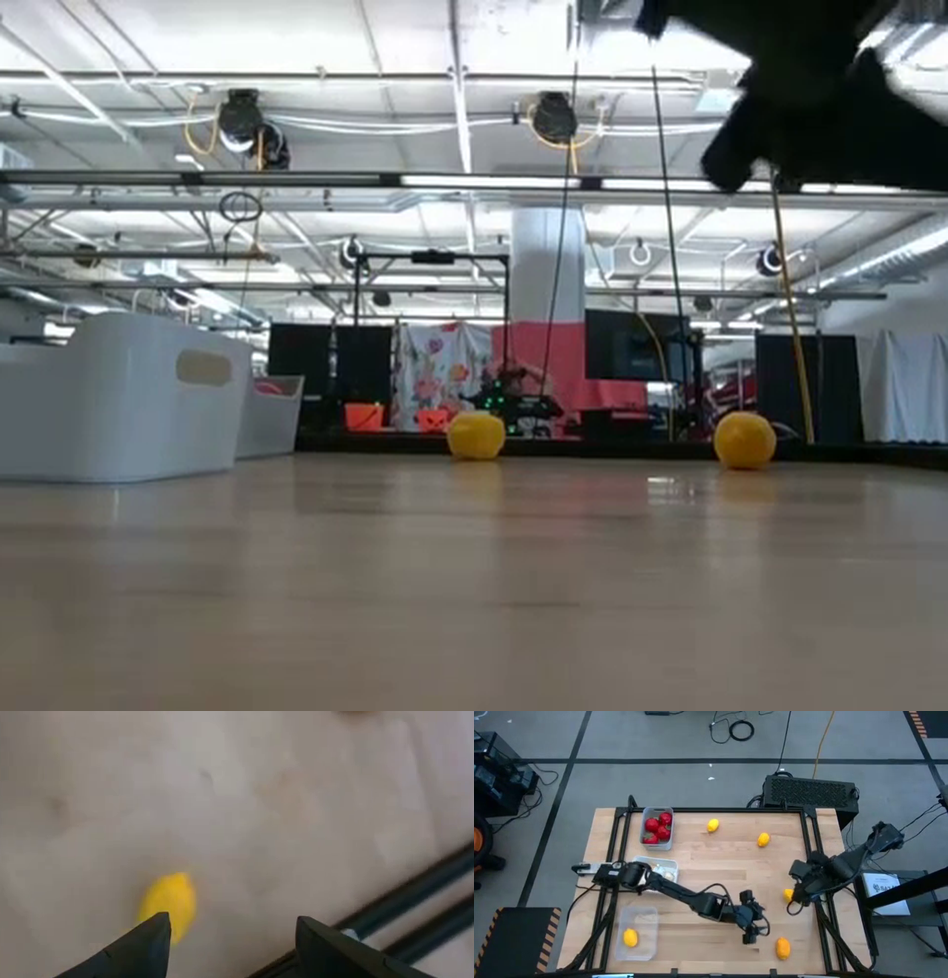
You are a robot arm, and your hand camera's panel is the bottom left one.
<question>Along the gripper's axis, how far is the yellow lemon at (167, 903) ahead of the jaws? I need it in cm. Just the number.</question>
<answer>11.5</answer>
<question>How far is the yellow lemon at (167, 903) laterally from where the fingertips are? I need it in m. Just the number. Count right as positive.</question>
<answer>-0.043</answer>
